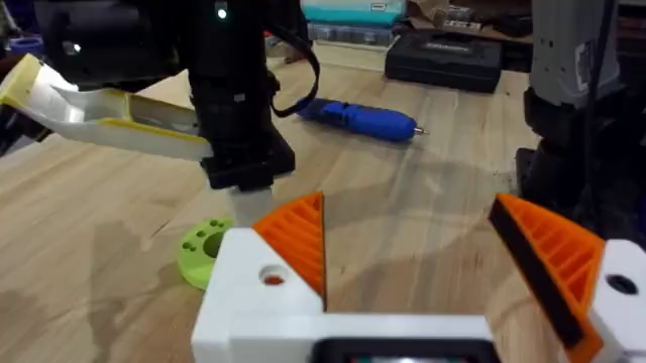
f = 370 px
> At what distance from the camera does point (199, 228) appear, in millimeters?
Roughly 386 millimeters.
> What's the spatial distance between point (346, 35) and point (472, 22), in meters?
They're about 0.383 meters apart.
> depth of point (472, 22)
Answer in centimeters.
Around 107.6 centimeters.
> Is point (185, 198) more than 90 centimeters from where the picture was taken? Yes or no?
no
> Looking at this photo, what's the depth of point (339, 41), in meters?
1.016 meters.
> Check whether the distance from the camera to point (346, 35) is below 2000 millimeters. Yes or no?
yes
